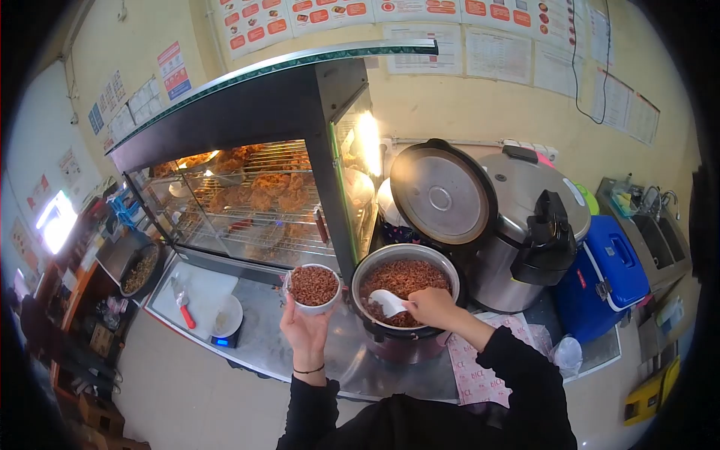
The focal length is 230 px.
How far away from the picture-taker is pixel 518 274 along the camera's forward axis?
38.5cm

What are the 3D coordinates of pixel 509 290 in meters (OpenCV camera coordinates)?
(0.432, 0.189, 0.525)

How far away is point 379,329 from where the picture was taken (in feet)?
1.360

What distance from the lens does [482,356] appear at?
0.305 metres

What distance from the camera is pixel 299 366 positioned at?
1.041 feet

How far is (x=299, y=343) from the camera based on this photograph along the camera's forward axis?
0.322 meters

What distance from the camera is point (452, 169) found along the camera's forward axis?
1.362 ft

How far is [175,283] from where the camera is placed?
2.545 feet

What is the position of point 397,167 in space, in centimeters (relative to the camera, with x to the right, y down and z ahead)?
(10.0, -13.3, 53.2)

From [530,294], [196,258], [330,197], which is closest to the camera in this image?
[330,197]

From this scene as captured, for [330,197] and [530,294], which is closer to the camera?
[330,197]

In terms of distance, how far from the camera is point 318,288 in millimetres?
361

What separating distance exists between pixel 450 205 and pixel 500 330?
0.926 ft

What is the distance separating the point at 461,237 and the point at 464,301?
0.254 meters

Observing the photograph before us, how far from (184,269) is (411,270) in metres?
1.003

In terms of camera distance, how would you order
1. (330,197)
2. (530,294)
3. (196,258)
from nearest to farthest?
(330,197) < (530,294) < (196,258)

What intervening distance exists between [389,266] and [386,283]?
0.231ft

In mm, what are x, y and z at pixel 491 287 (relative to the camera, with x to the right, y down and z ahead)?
(382, 179, 551)

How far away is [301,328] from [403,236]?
1.460 feet

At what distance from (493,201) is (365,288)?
1.089 ft

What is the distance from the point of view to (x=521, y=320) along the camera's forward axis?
0.513m
